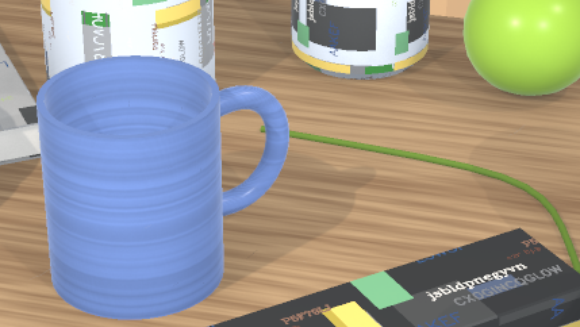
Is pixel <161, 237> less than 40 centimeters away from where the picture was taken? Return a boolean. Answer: false
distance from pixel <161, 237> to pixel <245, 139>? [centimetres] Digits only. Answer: 15.4
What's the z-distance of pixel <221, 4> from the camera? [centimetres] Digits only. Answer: 91.2
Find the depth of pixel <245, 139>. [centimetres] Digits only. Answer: 77.4
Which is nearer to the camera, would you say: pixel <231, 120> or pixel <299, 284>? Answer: pixel <299, 284>
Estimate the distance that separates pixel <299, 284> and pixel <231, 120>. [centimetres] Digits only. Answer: 14.7
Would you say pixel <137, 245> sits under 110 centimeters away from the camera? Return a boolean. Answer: true
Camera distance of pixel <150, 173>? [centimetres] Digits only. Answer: 61.3
